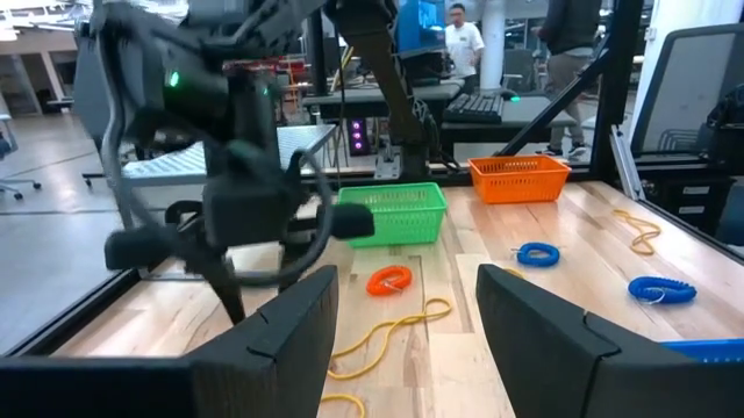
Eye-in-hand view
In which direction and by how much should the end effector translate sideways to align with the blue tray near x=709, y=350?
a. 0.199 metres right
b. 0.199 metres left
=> a. 0.199 metres right
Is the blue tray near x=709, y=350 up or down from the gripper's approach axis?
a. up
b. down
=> b. down
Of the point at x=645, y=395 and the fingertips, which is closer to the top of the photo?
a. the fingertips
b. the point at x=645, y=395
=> a. the fingertips
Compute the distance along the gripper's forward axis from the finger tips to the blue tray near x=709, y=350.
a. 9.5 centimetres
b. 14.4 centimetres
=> a. 9.5 centimetres
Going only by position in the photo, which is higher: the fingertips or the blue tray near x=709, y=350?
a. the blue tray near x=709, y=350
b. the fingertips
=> b. the fingertips
